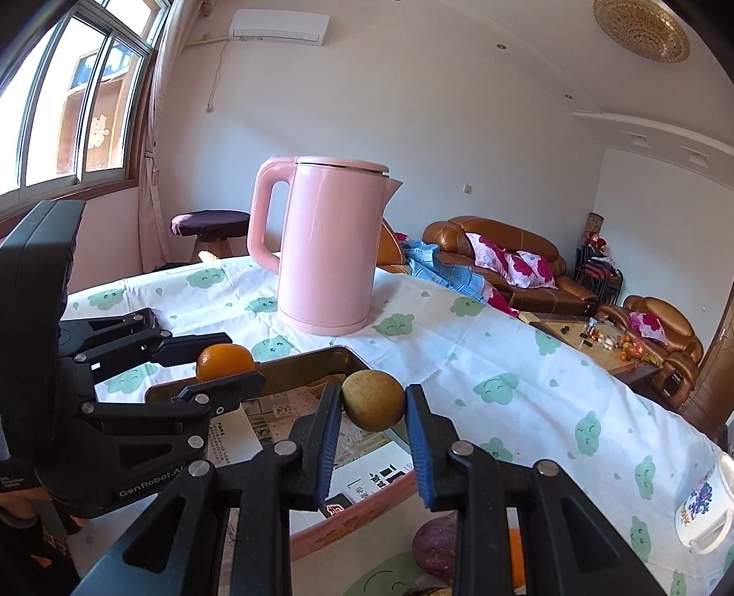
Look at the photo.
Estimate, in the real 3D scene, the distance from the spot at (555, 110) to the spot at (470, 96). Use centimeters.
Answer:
140.3 cm
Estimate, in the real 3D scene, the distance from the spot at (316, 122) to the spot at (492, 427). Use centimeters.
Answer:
245.3 cm
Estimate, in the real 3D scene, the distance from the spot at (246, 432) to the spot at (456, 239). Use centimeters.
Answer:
246.0 cm
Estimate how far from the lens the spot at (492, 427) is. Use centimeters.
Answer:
26.4 cm
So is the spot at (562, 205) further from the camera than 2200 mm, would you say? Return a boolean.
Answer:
true
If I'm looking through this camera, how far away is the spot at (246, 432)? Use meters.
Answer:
0.209 m
